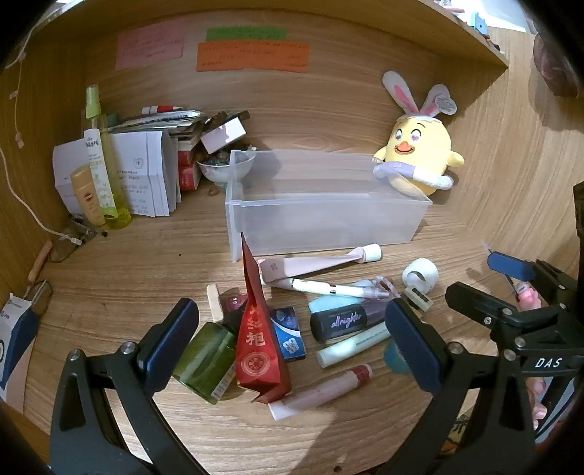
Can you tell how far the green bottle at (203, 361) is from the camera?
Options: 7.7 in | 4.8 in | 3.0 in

4.8 in

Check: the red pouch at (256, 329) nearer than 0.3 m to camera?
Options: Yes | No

Yes

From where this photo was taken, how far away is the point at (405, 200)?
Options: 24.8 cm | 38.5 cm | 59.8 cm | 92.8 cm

24.8 cm

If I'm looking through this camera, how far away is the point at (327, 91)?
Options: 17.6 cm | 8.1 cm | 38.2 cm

38.2 cm

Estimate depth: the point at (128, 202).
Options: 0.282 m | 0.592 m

0.282 m

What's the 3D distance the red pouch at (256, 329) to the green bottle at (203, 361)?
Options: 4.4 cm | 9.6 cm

4.4 cm

